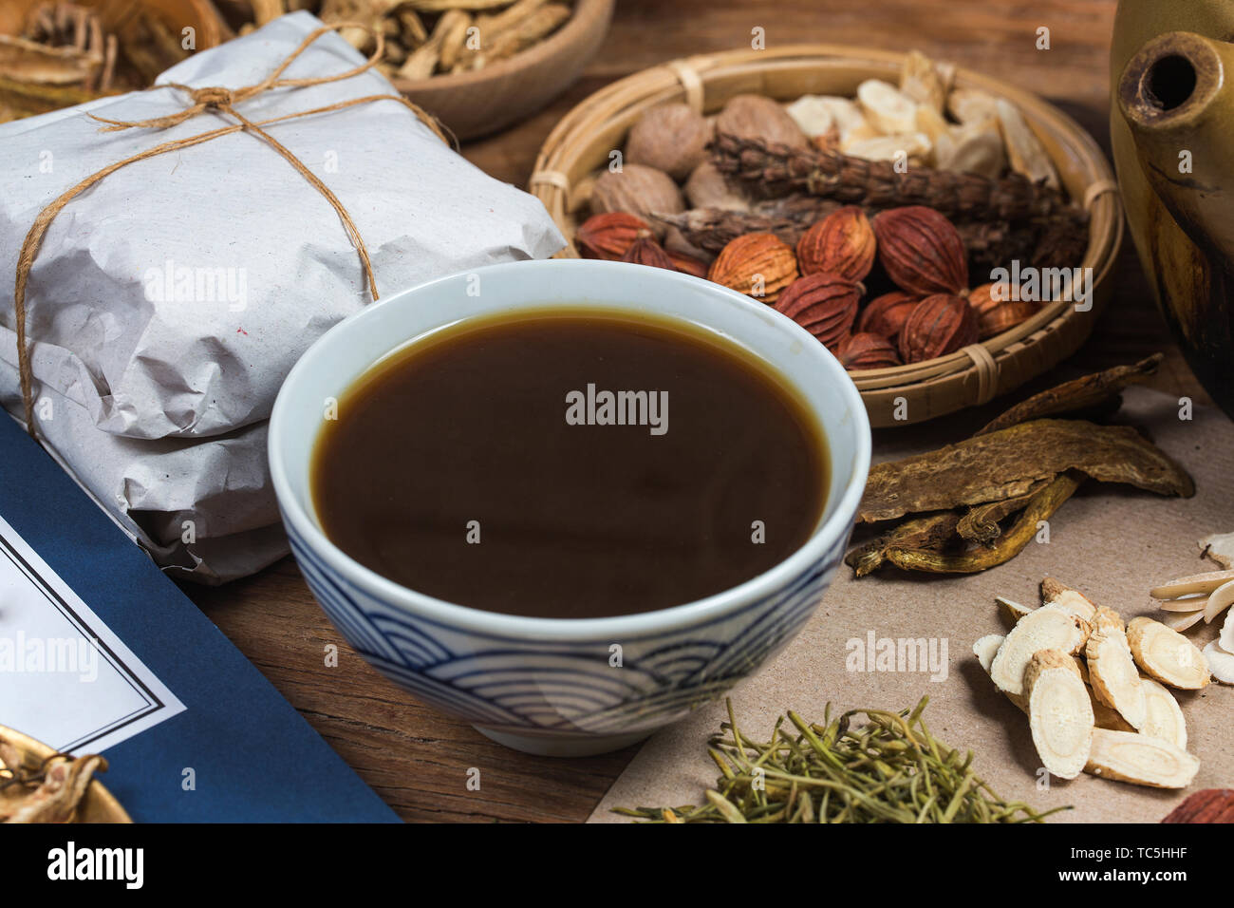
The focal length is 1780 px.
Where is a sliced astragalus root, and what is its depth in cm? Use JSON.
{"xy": [1059, 713], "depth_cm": 36.2}
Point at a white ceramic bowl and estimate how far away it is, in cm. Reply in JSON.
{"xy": [566, 655], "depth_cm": 31.0}
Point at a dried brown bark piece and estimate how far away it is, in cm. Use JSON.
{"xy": [1018, 468], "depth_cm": 41.3}
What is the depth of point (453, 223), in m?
0.404
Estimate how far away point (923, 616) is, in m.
0.395
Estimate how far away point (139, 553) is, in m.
0.394
